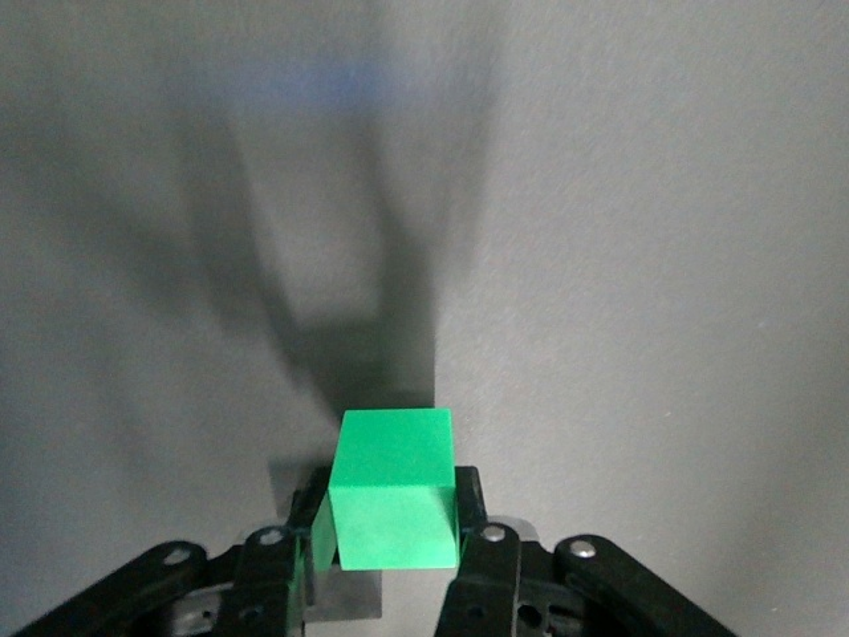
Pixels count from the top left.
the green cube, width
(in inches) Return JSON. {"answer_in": 1.4}
